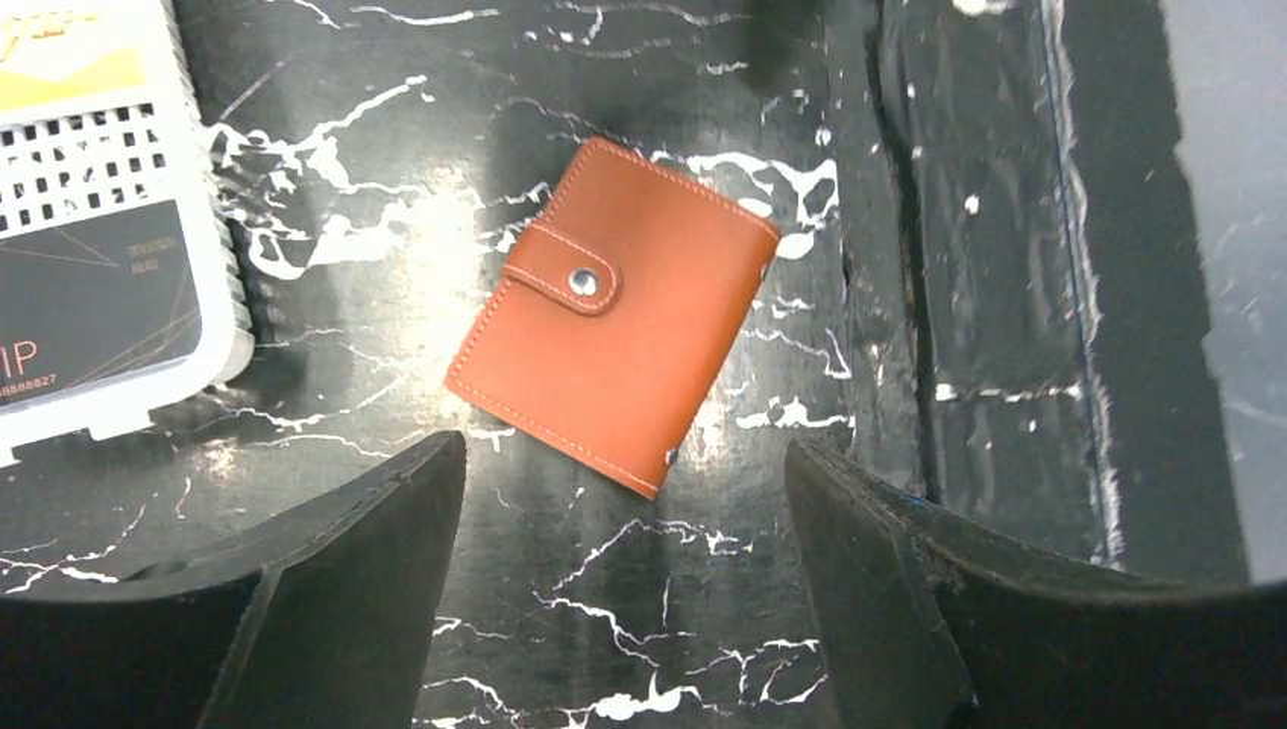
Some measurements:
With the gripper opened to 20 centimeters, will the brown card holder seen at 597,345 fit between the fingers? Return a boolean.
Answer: true
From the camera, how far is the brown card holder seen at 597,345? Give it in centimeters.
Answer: 22.1 centimeters
